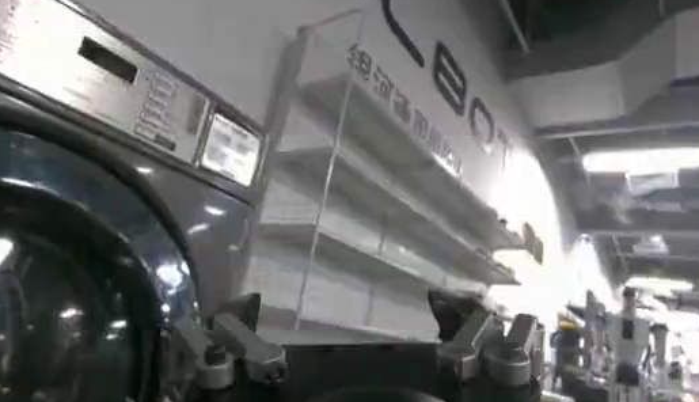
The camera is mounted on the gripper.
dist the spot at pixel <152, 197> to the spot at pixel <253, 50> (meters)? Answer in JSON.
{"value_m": 1.582}
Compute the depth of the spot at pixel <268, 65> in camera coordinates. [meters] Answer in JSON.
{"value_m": 2.085}
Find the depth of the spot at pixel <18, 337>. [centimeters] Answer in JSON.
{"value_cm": 50.4}
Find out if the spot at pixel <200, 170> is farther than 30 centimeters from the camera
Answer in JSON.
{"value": true}
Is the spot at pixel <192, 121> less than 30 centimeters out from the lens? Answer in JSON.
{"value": false}
